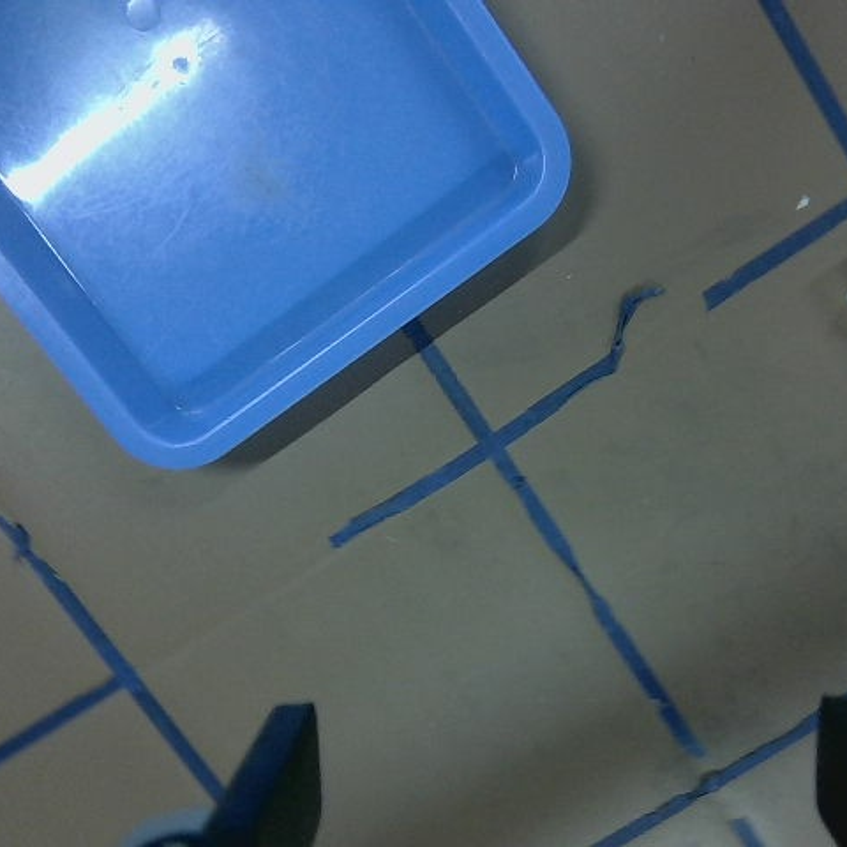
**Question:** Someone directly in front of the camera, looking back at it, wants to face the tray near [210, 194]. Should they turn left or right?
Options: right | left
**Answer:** right

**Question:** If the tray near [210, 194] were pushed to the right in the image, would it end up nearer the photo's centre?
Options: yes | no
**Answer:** yes

